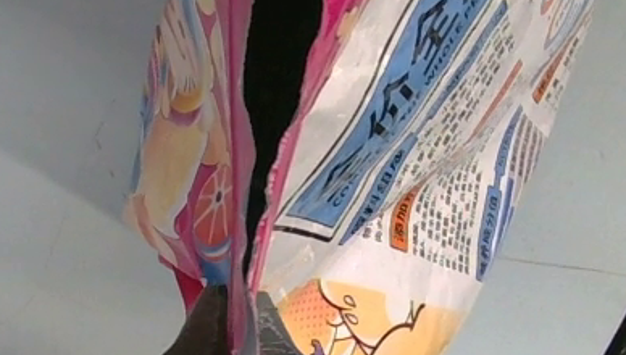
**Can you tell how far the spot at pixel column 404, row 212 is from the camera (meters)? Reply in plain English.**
The distance from the camera to the spot at pixel column 404, row 212 is 0.214 meters.

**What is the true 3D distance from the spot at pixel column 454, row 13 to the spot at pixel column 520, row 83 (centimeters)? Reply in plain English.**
The Euclidean distance from the spot at pixel column 454, row 13 to the spot at pixel column 520, row 83 measures 8.7 centimeters.

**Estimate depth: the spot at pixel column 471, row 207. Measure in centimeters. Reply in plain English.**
The spot at pixel column 471, row 207 sits 25.6 centimeters from the camera.

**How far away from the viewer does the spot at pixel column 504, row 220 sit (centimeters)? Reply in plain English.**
The camera is separated from the spot at pixel column 504, row 220 by 28.0 centimeters.

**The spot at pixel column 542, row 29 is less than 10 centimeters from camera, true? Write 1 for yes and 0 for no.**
0

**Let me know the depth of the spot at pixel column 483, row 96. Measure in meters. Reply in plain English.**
From the viewpoint of this photo, the spot at pixel column 483, row 96 is 0.202 meters away.

